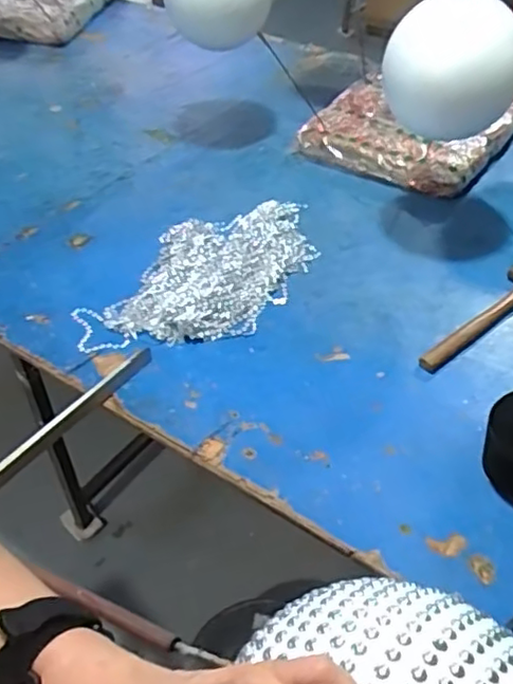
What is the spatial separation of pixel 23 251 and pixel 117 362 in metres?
0.373

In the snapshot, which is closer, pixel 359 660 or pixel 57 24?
pixel 359 660

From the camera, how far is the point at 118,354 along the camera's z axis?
3.127 feet

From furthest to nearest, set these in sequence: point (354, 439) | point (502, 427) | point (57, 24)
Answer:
point (57, 24)
point (354, 439)
point (502, 427)

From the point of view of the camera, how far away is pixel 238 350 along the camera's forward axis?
3.111ft

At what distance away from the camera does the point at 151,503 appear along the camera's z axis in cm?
157.4

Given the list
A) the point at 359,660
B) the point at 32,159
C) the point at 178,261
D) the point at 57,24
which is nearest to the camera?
the point at 359,660

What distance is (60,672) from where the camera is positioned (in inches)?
11.59

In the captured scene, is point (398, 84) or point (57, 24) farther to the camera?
point (57, 24)

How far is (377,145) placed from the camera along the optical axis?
1.300 m

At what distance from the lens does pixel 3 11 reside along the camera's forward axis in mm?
2198

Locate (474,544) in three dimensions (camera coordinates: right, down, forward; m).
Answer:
(0.243, 0.227, 0.718)

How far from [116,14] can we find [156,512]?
1.640 meters

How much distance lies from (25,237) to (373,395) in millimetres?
713

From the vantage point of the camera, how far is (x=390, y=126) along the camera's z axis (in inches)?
52.64

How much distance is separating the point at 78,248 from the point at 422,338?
62.6 cm

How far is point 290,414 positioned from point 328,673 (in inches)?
23.34

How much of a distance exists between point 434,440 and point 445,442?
0.015 metres

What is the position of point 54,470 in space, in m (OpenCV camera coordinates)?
(-0.490, 0.313, 1.560)

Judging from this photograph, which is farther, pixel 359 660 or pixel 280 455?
pixel 280 455

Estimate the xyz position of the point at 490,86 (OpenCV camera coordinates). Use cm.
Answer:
(32.4, -35.4, 90.4)

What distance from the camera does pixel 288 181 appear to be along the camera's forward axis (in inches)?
51.37

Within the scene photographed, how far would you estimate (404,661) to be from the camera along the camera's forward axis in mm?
295
